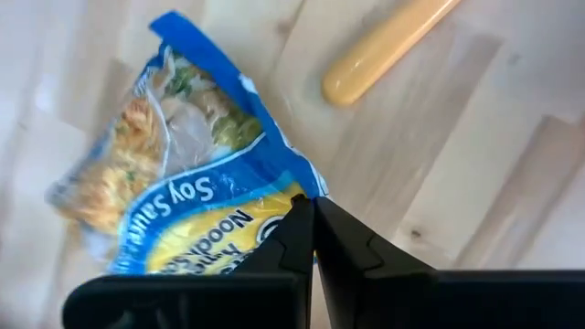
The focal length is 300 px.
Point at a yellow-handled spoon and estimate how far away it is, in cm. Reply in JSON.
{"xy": [380, 48], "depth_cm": 13.2}
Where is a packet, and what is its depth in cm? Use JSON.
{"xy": [187, 178], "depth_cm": 12.7}
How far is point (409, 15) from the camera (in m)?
0.128
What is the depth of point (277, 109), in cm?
15.1
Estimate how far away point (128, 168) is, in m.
0.134
